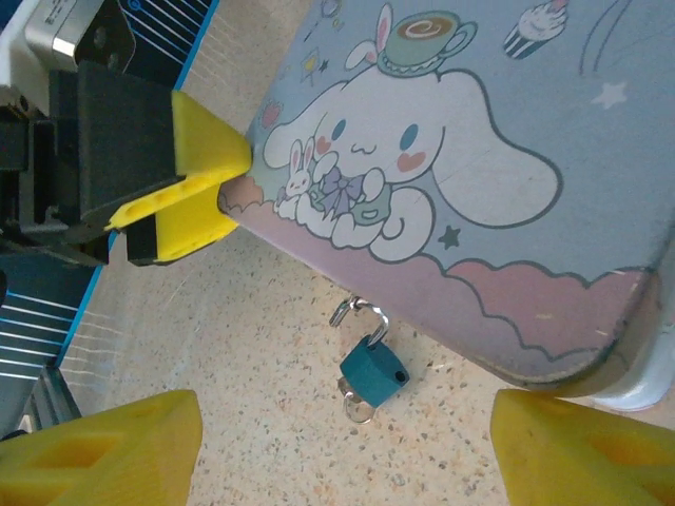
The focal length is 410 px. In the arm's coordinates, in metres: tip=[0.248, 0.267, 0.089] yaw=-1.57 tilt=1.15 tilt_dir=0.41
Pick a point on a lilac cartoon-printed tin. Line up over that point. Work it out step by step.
Lilac cartoon-printed tin: at (506, 158)
Where the gripper would land: (363, 414)
Offset right in the image ≈ 0.047 m
Offset up in the image ≈ 0.048 m
Image right, in the arm's axes = (cos(yaw), sin(yaw)) = (cos(-1.57), sin(-1.57)) = (0.001, -1.000)
Image up, in the arm's axes = (-sin(yaw), cos(yaw)) = (1.000, 0.001)
Move = offset right * image right + offset up * image up = 0.047 * (0.001, -1.000) + 0.048 * (1.000, 0.001) = (0.048, -0.047) m
New position = tip + move = (0.248, 0.267) + (0.048, -0.047) = (0.296, 0.220) m
Length of the move = sqrt(0.048^2 + (-0.047)^2) = 0.067 m
Lined up before the move (within 0.02 m)? 0.067 >= 0.02, so no
